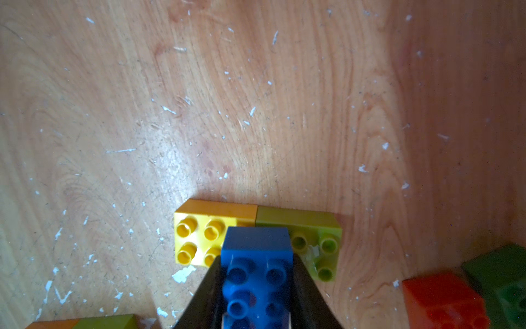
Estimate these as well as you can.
- If the red lego brick at 444,304 slid sideways at a constant speed, which way, right or left, would get it out of the photo later?
= left
- To slide the red lego brick at 444,304 horizontally in the image until it touches the green brick at 315,229, which way does the red lego brick at 444,304 move, left or right?
= left
- Is it false or true that the yellow brick at 203,220 lies on the side of the green brick at 315,229 opposite the right?
= true
